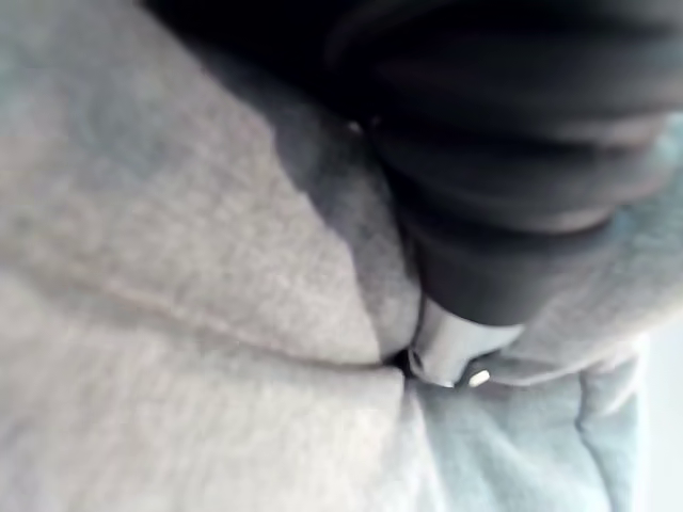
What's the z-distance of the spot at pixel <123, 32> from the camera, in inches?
2.5
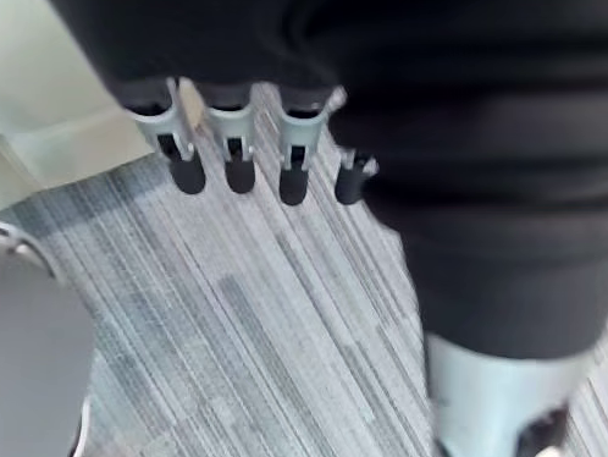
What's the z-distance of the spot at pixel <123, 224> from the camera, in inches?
20.4
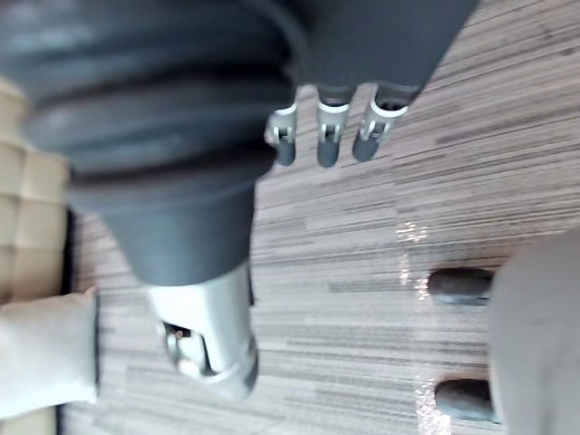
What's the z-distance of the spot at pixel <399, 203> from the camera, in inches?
23.4
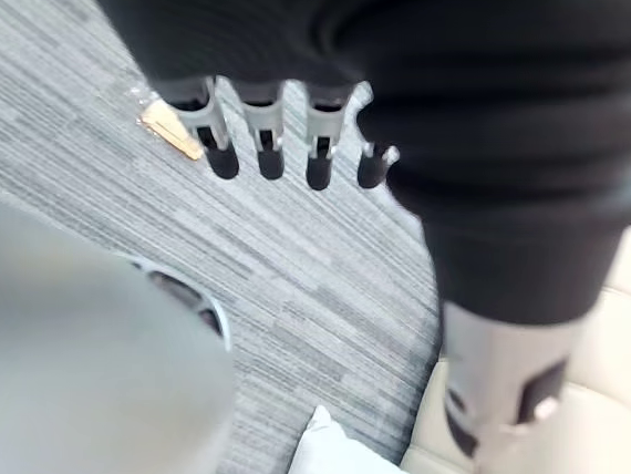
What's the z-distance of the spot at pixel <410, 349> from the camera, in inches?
29.6
